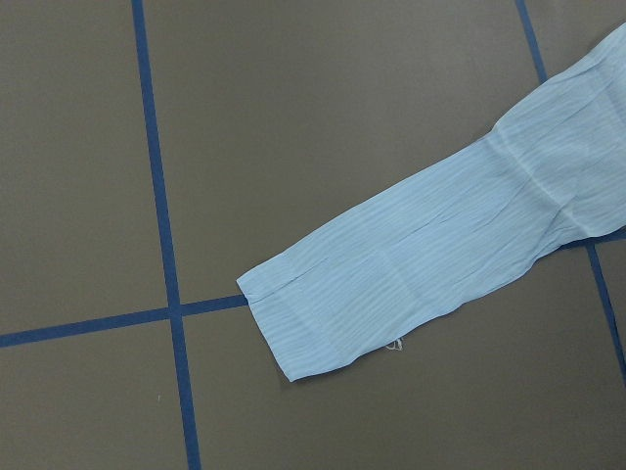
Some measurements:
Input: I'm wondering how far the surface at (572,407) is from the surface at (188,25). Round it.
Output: 51 centimetres
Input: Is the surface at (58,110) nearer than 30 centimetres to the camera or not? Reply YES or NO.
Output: NO
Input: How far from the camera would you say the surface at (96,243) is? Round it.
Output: 39 centimetres
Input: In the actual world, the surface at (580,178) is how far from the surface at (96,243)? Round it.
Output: 47 centimetres
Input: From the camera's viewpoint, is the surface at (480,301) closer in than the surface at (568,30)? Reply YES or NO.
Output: YES
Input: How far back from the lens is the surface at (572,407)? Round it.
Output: 41 centimetres
